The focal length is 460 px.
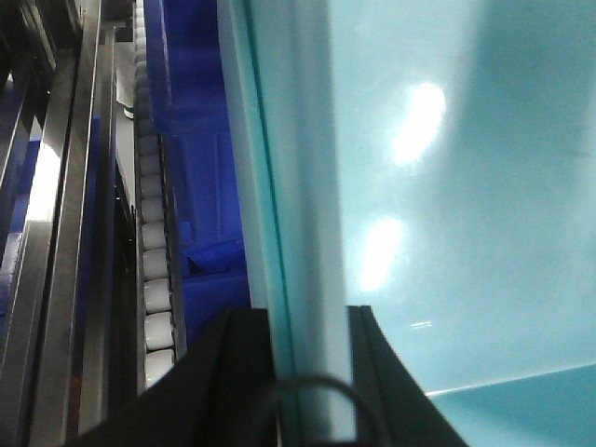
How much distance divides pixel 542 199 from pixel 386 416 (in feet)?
0.607

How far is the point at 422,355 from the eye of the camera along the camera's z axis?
22.4cm

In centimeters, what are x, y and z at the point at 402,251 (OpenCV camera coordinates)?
(5.3, 2.3, 21.0)

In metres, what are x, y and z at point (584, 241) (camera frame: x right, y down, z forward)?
(0.145, 0.019, 0.225)

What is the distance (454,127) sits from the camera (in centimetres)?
20.5

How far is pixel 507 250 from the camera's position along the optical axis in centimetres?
21.7

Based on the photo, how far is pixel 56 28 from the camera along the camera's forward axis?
67.1cm

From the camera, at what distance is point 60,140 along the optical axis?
521mm

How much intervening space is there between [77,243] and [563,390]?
394 mm

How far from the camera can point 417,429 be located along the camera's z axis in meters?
0.068

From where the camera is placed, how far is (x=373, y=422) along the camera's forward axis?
71 mm

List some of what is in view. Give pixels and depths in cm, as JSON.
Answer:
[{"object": "roller track", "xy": [154, 234], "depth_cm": 47.8}, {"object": "light-blue bin", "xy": [447, 186], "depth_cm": 20.8}]

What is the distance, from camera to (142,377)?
39.3 centimetres

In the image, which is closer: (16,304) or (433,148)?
(433,148)

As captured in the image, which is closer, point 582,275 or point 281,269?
point 281,269

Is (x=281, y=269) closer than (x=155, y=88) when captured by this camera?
Yes

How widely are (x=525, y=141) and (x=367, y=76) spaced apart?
0.083 metres

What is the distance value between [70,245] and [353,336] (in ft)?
1.313
